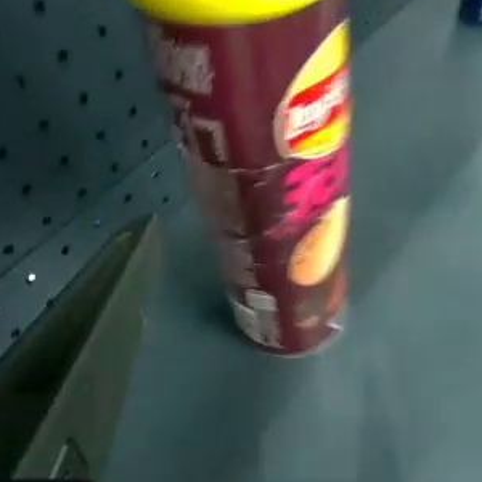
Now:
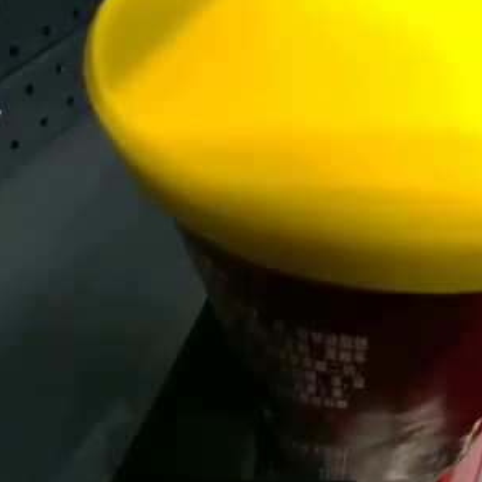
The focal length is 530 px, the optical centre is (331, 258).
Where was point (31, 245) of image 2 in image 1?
hidden
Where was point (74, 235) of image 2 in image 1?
hidden
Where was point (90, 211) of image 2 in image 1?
hidden
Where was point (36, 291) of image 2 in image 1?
hidden
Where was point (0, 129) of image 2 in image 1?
hidden
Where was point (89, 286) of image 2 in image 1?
hidden
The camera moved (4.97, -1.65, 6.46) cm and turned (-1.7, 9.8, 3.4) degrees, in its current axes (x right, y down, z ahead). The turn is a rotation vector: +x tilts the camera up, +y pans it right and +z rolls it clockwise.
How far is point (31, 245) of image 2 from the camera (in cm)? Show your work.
Match in image 1: hidden, so can't triangulate
Depth by eye ≈ 28.6 cm
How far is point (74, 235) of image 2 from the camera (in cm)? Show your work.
Match in image 1: hidden, so can't triangulate
Depth by eye ≈ 29.2 cm
